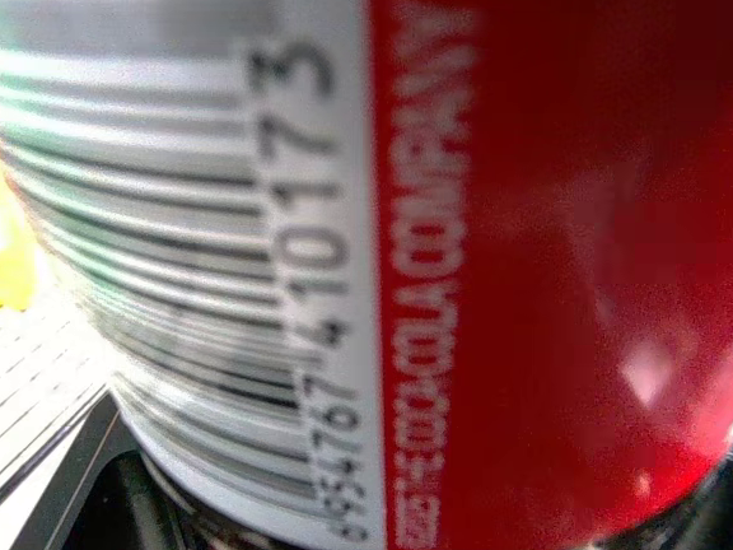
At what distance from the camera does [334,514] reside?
5.5 cm

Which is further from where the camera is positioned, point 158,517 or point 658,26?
point 158,517

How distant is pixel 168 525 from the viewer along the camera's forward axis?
0.07m

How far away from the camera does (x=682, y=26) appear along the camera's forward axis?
0.03 meters

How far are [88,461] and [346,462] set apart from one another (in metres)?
0.03

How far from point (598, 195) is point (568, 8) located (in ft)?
0.04

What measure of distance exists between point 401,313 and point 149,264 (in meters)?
0.02

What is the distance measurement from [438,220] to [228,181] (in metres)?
0.02

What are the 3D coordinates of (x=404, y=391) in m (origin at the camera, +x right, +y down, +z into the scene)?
(0.003, 0.010, 0.045)

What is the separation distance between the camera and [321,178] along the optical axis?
0.04 metres

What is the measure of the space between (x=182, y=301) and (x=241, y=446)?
0.060 feet

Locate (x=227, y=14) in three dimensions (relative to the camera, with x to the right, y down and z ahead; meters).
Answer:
(-0.009, -0.017, 0.033)

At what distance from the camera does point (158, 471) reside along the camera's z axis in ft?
0.20

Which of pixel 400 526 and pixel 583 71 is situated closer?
pixel 583 71

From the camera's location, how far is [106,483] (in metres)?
0.06

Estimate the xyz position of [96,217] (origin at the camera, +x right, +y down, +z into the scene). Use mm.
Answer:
(-24, -5, 44)

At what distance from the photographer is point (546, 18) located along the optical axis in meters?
0.03

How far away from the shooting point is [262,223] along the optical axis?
40mm

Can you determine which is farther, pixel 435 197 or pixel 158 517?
pixel 158 517

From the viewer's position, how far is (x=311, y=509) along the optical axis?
5.6 centimetres
